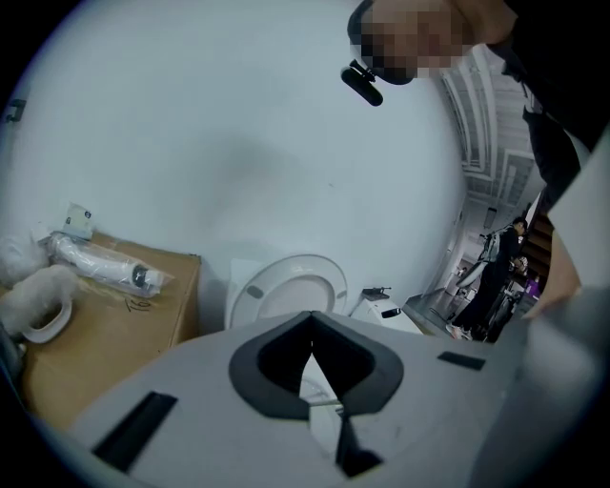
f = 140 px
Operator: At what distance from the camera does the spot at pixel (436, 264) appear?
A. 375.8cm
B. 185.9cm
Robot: B
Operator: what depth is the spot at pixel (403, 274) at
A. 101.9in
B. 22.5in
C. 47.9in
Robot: C
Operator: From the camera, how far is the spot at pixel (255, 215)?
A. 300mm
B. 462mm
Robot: B
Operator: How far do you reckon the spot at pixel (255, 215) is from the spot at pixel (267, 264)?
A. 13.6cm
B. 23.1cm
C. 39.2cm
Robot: B
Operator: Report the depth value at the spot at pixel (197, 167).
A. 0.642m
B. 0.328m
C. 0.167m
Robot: B
